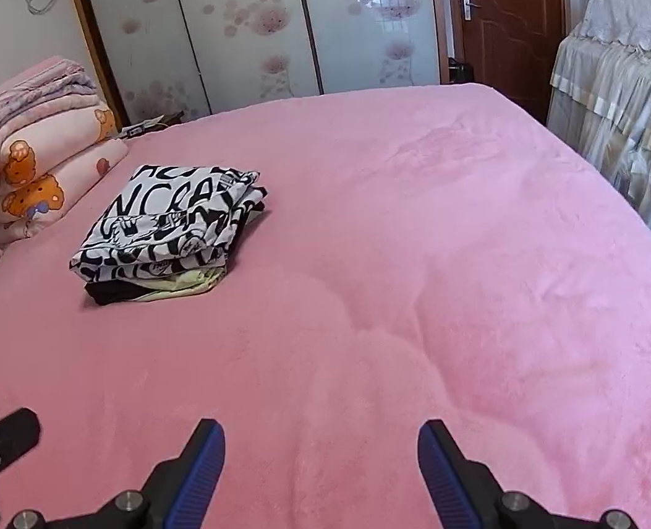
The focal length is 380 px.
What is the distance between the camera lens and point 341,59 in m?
2.00

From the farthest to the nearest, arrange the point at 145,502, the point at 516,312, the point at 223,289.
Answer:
1. the point at 223,289
2. the point at 516,312
3. the point at 145,502

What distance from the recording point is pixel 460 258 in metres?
0.52

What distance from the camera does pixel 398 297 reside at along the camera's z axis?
48.2 cm

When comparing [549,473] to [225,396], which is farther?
[225,396]

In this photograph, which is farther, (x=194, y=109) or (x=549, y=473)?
(x=194, y=109)

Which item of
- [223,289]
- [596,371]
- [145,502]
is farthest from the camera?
[223,289]

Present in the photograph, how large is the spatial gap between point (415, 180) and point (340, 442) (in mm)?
549

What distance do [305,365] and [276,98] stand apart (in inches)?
83.67

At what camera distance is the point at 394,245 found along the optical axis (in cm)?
57.0

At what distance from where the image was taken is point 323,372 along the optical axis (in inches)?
15.89

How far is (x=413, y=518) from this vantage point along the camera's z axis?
260 mm

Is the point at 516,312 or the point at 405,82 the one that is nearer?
the point at 516,312

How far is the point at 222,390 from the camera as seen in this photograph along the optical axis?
0.40 m

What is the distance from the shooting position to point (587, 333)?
1.235ft

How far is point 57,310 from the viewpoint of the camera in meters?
0.62

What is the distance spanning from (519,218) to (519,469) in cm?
43.0

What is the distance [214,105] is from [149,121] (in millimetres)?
425

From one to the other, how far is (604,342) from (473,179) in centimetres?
42.8

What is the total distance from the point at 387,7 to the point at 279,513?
229.0 cm

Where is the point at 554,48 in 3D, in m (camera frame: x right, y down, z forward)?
(1.740, -1.767, 2.205)

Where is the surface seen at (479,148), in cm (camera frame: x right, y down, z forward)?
(36.5, -29.0, 83.2)

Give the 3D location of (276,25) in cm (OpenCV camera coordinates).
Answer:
(-27.5, -141.1, 188.7)
